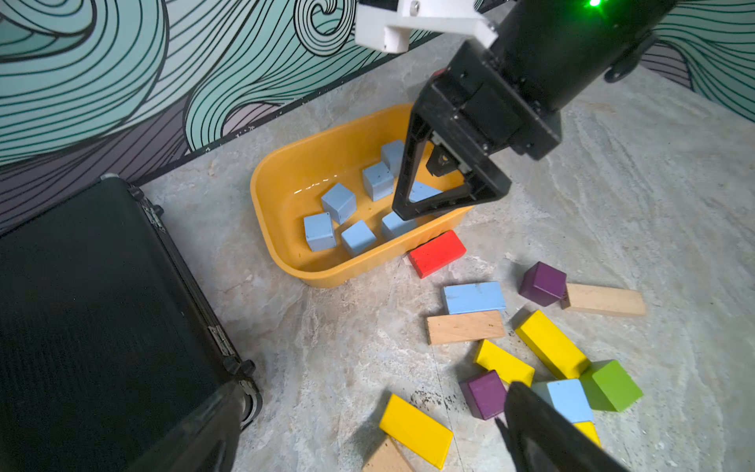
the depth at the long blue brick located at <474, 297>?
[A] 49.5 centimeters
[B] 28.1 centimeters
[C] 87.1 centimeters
B
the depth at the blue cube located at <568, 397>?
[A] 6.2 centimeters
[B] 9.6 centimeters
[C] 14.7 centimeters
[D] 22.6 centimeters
D
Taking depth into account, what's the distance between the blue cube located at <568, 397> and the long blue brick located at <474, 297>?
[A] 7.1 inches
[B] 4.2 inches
B
